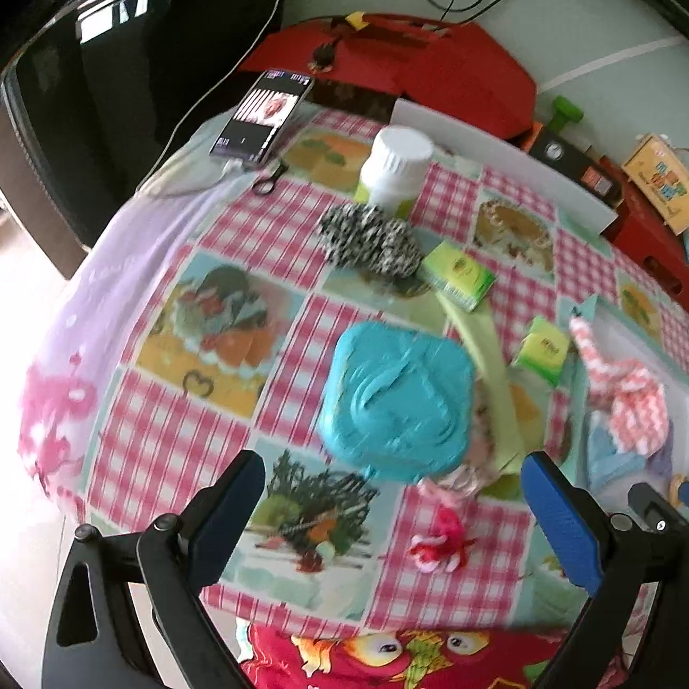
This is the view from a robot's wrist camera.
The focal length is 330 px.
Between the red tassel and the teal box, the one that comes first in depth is the teal box.
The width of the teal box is 8.4cm.
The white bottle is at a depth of 22.6cm.
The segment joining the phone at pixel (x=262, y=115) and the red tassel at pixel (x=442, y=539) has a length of 47.8cm.
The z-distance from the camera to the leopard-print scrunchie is 27.0cm.
